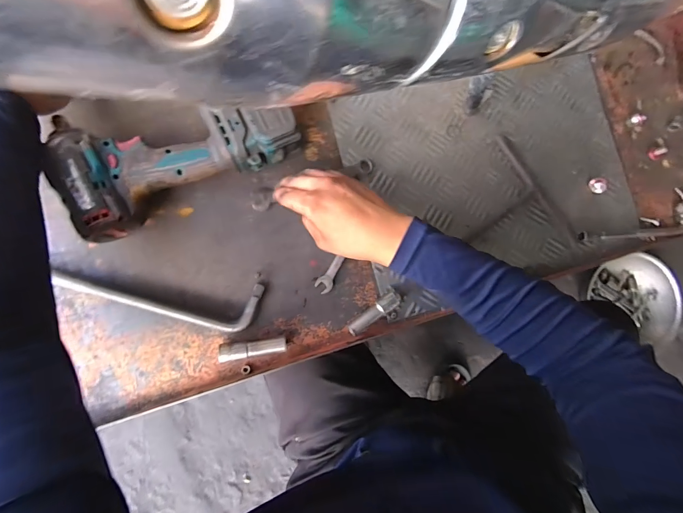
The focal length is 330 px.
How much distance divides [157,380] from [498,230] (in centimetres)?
46.9

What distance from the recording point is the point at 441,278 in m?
0.313

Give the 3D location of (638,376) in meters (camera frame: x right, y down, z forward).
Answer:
(0.233, 0.094, 0.260)

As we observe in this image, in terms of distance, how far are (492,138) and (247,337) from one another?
418 mm

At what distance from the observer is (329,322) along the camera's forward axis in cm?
41.9

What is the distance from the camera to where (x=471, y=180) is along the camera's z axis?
45.9cm

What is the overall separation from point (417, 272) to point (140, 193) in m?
0.300

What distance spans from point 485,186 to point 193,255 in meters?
0.396

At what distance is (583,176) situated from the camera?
1.568 ft

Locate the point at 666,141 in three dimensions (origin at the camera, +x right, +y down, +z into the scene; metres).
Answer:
(0.486, -0.172, 0.497)

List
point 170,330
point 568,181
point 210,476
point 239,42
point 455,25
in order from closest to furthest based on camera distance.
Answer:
point 239,42 < point 455,25 < point 170,330 < point 568,181 < point 210,476

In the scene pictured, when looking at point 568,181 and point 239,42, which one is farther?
point 568,181

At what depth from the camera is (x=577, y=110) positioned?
1.604 feet

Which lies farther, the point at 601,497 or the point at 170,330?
the point at 170,330

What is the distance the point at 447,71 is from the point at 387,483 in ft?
1.136

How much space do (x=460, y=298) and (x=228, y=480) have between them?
756 mm

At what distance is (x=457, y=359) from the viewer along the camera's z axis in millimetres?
865

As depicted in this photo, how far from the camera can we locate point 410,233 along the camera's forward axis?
12.47 inches

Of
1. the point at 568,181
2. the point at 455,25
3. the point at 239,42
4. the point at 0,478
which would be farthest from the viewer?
the point at 568,181

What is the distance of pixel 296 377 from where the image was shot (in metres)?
0.535

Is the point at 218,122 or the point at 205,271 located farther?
the point at 205,271

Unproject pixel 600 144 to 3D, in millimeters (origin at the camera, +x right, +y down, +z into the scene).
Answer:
(380, -163, 487)

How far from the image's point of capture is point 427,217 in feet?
1.450
